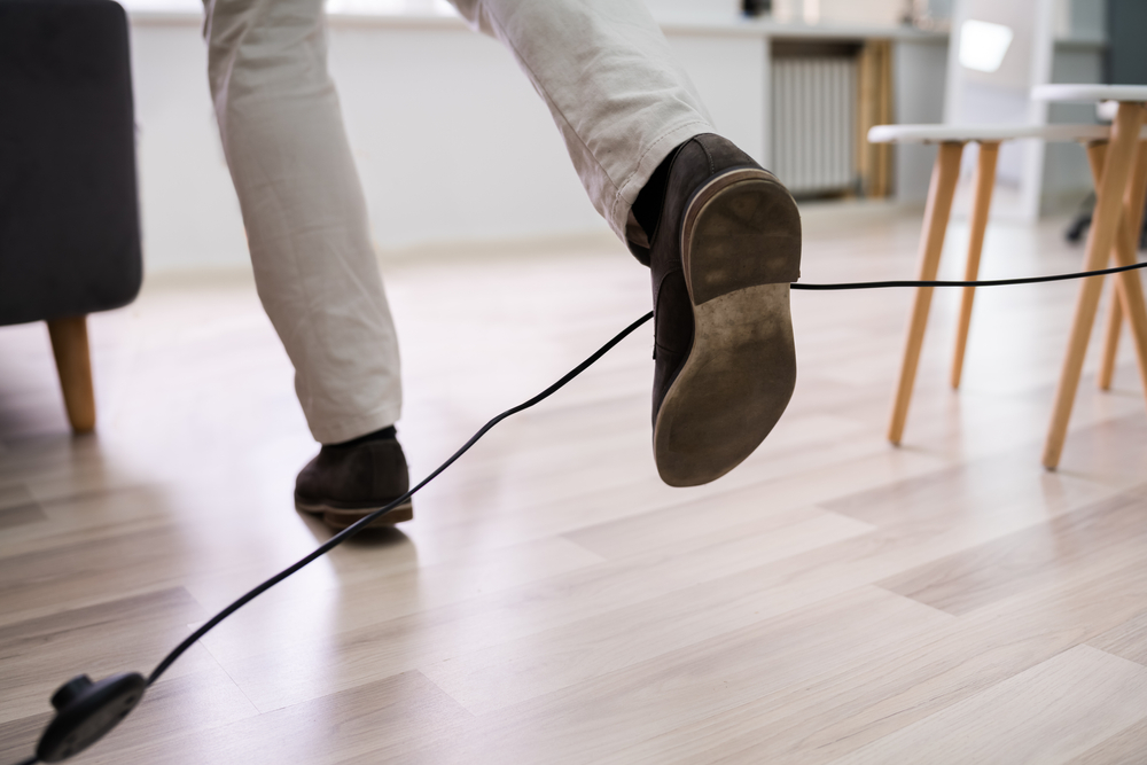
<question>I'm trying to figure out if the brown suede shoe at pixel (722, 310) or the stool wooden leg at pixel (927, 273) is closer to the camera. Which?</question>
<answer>brown suede shoe</answer>
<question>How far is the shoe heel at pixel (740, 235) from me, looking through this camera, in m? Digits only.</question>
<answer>1.28</answer>
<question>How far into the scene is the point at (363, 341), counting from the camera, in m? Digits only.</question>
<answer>1.58</answer>
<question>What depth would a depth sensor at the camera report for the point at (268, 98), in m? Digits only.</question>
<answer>1.54</answer>
